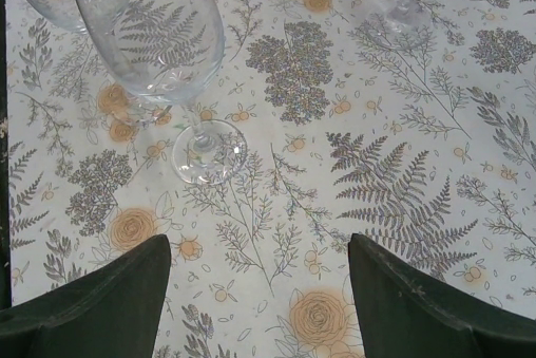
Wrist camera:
Input: What's the approach distance from the fingertips to the patterned cloth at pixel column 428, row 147, in cm? Reply in plain English.
Output: The patterned cloth lies ahead of the gripper tips, along the gripper axis, by 18 cm.
Input: lateral offset of the patterned cloth from the end effector's fingertips. Measure in cm. Reply in plain English.
Output: Lining my fingers up with the patterned cloth takes a sideways move of 15 cm to the right.
